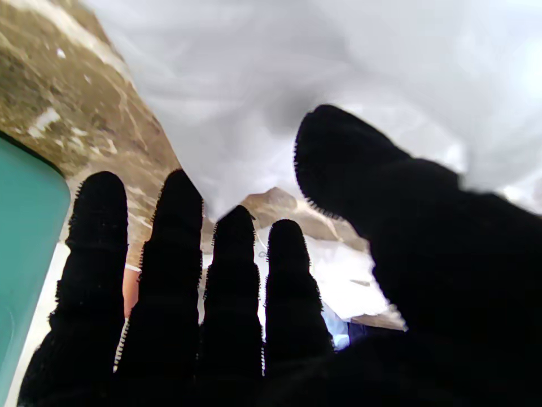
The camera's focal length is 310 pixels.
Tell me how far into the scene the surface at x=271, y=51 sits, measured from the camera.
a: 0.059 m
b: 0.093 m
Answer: b
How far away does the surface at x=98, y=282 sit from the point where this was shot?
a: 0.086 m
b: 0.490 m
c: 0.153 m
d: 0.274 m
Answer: a
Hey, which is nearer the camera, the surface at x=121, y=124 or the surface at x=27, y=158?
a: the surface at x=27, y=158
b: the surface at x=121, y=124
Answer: b
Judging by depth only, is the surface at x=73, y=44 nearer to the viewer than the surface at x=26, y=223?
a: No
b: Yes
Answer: b
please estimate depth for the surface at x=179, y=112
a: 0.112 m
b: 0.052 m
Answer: a
